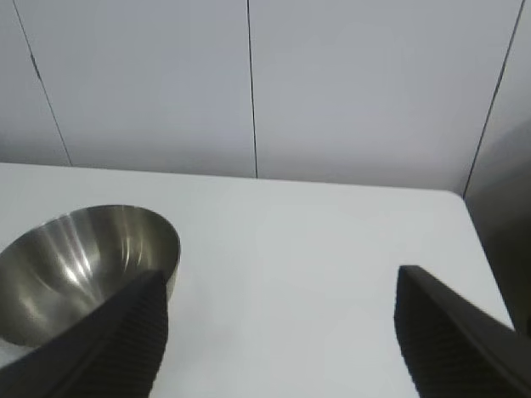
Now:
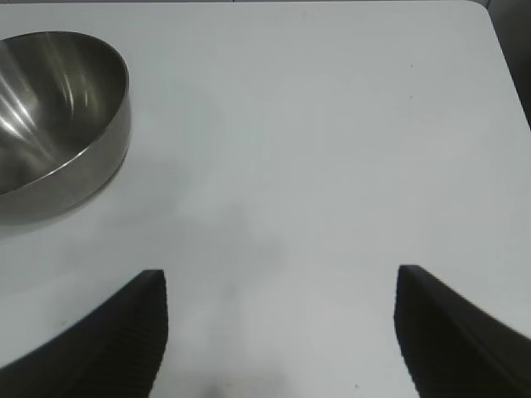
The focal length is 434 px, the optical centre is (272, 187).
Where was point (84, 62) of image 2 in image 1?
[144, 229]
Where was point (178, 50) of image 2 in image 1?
[212, 218]
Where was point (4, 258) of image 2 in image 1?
out of view
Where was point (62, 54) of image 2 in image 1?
[128, 222]
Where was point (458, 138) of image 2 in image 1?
hidden
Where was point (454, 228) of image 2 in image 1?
hidden
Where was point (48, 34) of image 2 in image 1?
[121, 207]
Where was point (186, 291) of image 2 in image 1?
out of view
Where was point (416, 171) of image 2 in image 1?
hidden
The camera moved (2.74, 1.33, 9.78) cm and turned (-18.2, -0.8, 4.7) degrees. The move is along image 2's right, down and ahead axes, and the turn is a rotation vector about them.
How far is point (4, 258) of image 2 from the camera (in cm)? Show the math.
Match in image 1: out of view, so can't triangulate
Estimated depth ≈ 34.5 cm
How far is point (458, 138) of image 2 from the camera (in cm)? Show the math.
Match in image 1: hidden, so can't triangulate
Estimated depth ≈ 40.4 cm
